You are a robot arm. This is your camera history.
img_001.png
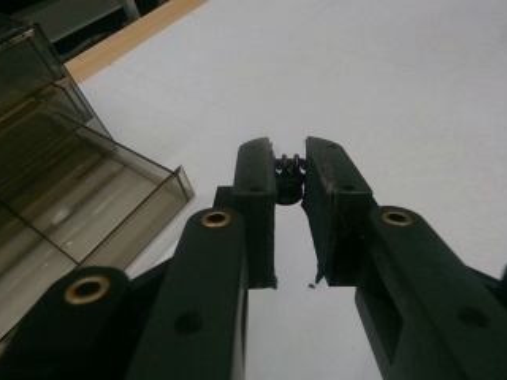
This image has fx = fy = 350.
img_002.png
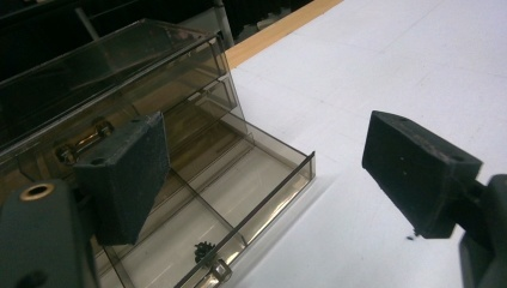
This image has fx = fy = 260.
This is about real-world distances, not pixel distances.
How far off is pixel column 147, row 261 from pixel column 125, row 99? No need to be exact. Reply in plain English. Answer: Pixel column 147, row 261 lies at a distance from pixel column 125, row 99 of about 15 centimeters.
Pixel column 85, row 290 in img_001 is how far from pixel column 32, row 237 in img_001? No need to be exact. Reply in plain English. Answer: The Euclidean distance from pixel column 32, row 237 in img_001 to pixel column 85, row 290 in img_001 measures 27 centimeters.
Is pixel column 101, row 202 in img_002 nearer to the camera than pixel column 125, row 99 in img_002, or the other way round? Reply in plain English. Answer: Between pixel column 101, row 202 in img_002 and pixel column 125, row 99 in img_002, the nearer to the camera turns out to be pixel column 101, row 202 in img_002.
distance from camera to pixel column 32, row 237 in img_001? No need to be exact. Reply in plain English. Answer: The camera's distance to pixel column 32, row 237 in img_001 comes out to 29 centimeters.
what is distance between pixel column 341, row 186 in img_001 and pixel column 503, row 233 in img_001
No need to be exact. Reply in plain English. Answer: Between pixel column 341, row 186 in img_001 and pixel column 503, row 233 in img_001, the distance is 22 centimeters.
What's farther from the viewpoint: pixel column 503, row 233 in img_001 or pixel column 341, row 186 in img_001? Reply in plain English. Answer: Between pixel column 503, row 233 in img_001 and pixel column 341, row 186 in img_001, the object deeper in the scene is pixel column 503, row 233 in img_001.
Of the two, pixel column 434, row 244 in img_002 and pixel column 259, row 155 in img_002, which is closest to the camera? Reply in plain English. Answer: Of pixel column 434, row 244 in img_002 and pixel column 259, row 155 in img_002, the camera is closer to pixel column 434, row 244 in img_002.
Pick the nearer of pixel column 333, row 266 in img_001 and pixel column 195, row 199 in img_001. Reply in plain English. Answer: Checking pixel column 333, row 266 in img_001 against pixel column 195, row 199 in img_001, the one with less depth is pixel column 333, row 266 in img_001.
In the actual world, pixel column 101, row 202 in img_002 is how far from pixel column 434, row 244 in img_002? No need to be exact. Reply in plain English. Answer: The segment joining pixel column 101, row 202 in img_002 and pixel column 434, row 244 in img_002 has a length of 26 centimeters.
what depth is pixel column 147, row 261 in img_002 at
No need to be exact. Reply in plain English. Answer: Looking through the camera, pixel column 147, row 261 in img_002 is about 25 centimeters away.
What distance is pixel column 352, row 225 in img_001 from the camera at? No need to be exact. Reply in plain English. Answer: The camera is separated from pixel column 352, row 225 in img_001 by 9 centimeters.
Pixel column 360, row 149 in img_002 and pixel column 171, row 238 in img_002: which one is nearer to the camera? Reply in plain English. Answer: Comparing how far pixel column 360, row 149 in img_002 and pixel column 171, row 238 in img_002 are from the camera, the nearer is pixel column 171, row 238 in img_002.
